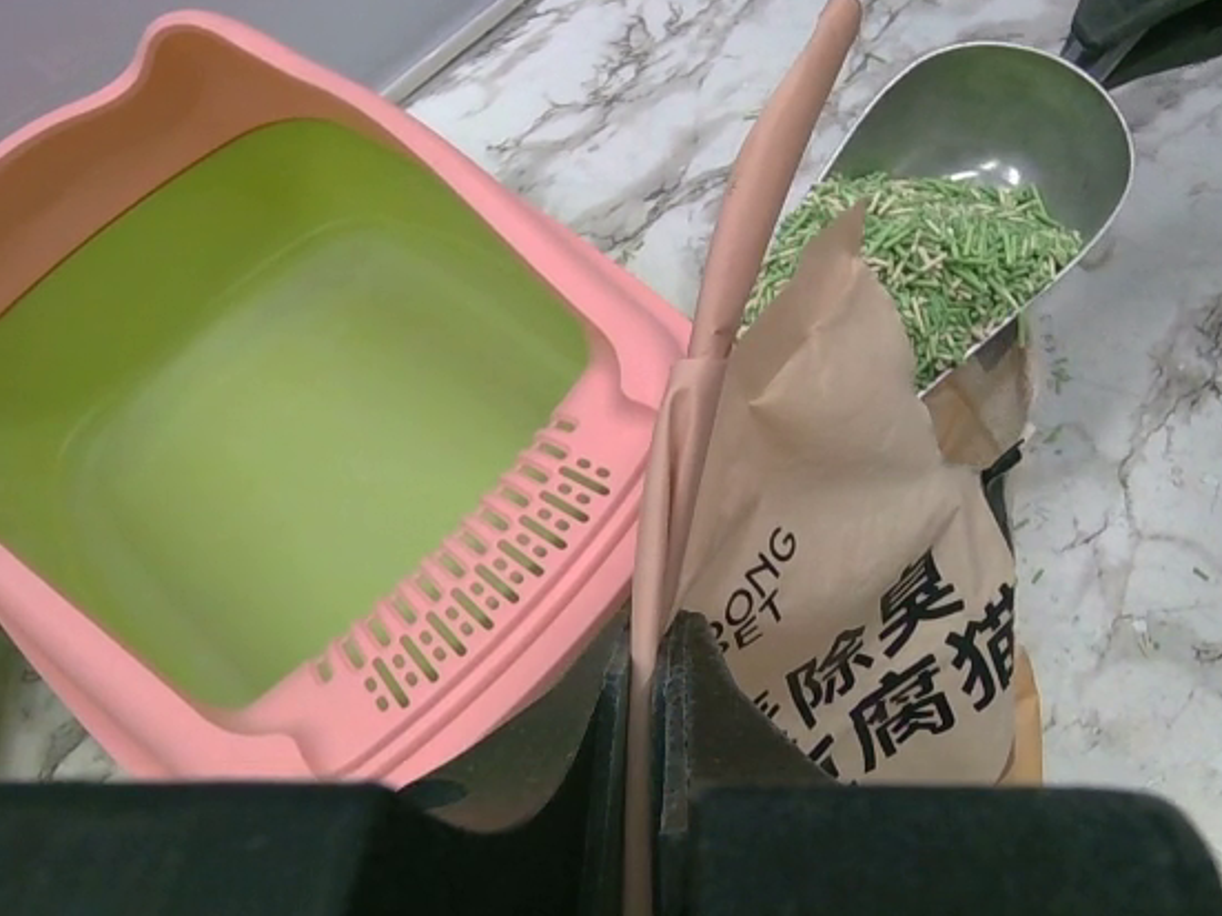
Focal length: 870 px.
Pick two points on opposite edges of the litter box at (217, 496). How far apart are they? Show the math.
Physical size ≈ 26.5 cm
Edges: (67, 703), (464, 158)
Size in the image = √((464 - 67)² + (703 - 158)²) = 674 px
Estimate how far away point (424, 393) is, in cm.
47.5
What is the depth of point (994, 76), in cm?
26.8
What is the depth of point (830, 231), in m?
0.173
